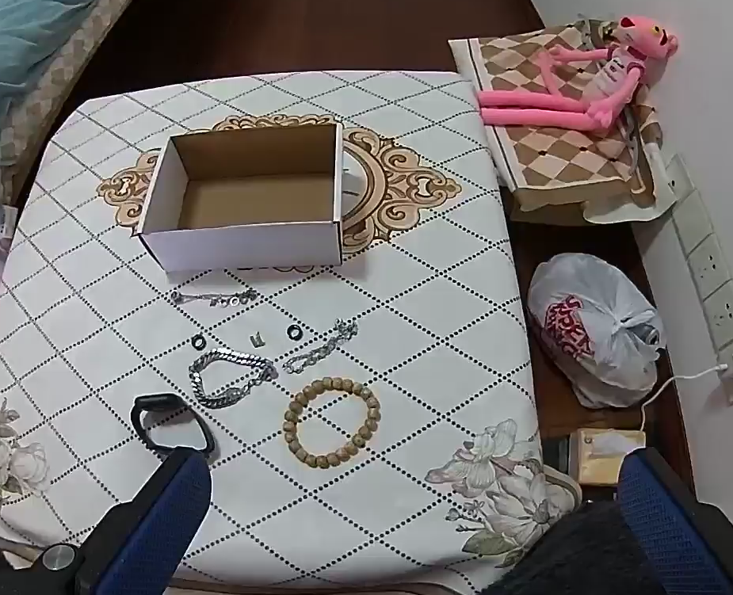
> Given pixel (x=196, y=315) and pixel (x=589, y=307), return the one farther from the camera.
pixel (x=589, y=307)
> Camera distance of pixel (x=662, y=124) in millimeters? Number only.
747
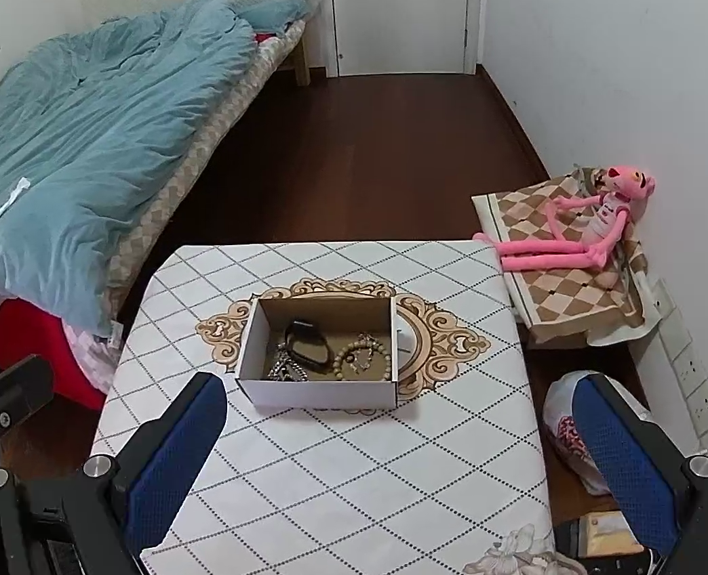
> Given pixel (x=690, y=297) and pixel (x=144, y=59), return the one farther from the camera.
pixel (x=144, y=59)
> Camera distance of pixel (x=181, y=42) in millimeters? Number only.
1308
